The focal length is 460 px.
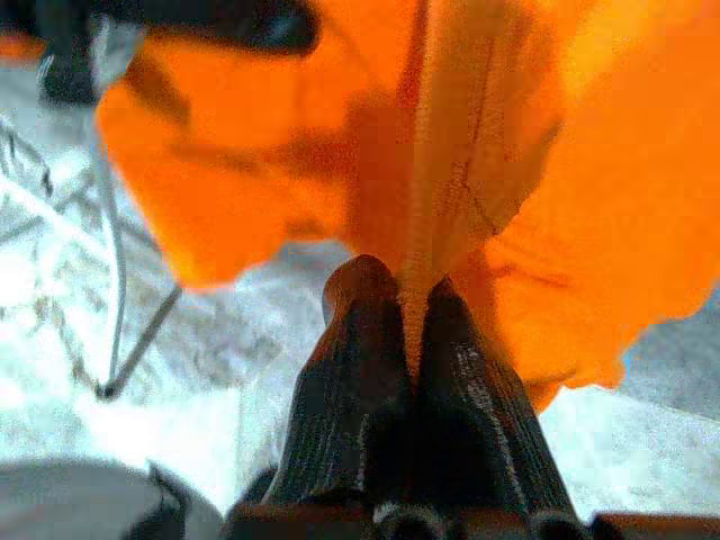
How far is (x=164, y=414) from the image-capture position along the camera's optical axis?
0.792m

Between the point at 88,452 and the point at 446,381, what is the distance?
0.911 meters

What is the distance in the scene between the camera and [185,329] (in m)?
0.871

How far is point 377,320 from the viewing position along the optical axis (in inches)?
2.74

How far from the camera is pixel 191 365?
83.2 cm

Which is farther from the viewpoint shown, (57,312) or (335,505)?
(57,312)

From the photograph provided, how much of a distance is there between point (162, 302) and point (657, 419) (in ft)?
2.945

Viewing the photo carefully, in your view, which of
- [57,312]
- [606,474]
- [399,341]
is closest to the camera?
[399,341]

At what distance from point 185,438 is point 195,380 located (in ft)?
0.320

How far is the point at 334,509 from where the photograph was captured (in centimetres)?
6.6

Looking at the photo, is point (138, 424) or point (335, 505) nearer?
point (335, 505)

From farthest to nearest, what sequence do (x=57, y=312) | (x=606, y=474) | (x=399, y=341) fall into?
(x=57, y=312)
(x=606, y=474)
(x=399, y=341)

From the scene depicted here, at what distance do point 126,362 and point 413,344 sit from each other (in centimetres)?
91.7

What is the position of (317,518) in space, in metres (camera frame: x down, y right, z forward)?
(0.037, -0.006, 0.066)

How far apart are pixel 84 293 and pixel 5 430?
278 millimetres

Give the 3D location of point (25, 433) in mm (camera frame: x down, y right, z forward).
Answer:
(305, -597, 808)

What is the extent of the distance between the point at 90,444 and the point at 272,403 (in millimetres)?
324

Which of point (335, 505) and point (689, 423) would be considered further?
point (689, 423)

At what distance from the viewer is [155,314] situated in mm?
895

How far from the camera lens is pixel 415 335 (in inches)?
2.72

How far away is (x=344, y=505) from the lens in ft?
0.223

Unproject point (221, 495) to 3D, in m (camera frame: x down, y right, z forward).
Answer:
(0.369, -0.222, 0.717)

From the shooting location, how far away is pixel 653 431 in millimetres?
702
